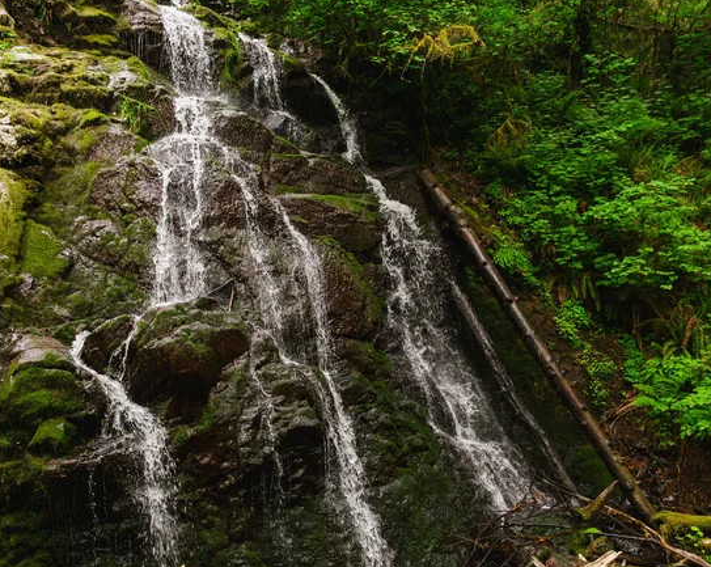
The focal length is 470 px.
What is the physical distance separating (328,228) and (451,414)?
3.25 meters

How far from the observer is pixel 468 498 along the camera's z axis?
5.60 metres

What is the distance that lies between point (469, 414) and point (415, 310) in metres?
1.77

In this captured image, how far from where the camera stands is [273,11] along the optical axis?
39.9 ft

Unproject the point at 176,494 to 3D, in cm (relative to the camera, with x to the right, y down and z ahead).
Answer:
(-174, 205, 445)

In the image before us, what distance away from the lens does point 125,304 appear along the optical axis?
5500 mm

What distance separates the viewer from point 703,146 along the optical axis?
8.68m

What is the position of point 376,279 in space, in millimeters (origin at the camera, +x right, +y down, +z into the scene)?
(324, -62, 7312)

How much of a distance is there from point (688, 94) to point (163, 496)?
11.0 metres

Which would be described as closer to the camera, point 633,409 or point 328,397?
point 328,397

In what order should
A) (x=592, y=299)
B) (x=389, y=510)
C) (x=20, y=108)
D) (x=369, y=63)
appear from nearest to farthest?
(x=389, y=510) → (x=20, y=108) → (x=592, y=299) → (x=369, y=63)

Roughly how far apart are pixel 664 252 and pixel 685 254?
0.25 m

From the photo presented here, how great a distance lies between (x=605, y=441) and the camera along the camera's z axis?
5896mm

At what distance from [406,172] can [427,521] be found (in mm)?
6623

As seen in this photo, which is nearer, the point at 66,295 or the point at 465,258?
the point at 66,295

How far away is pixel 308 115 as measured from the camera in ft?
33.3

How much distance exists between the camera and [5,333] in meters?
4.74

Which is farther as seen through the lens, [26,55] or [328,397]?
[26,55]

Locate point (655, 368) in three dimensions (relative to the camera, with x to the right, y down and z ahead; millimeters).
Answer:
(4122, 1172, 6543)

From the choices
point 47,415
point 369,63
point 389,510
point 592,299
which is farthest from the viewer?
point 369,63

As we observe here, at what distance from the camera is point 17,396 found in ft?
13.6

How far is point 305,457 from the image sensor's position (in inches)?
196

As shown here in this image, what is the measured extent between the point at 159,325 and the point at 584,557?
4599 millimetres
